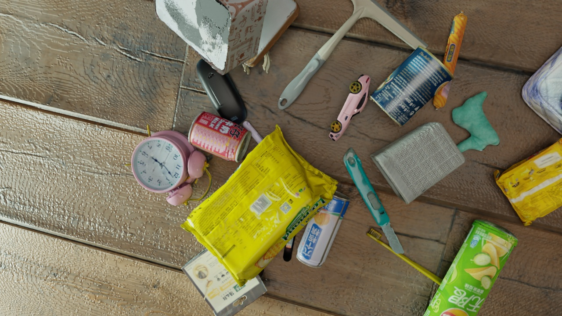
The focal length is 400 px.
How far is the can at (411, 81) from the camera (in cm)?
65.1
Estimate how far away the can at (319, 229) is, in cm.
71.2
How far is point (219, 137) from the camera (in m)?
0.679
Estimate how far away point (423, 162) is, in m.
0.617
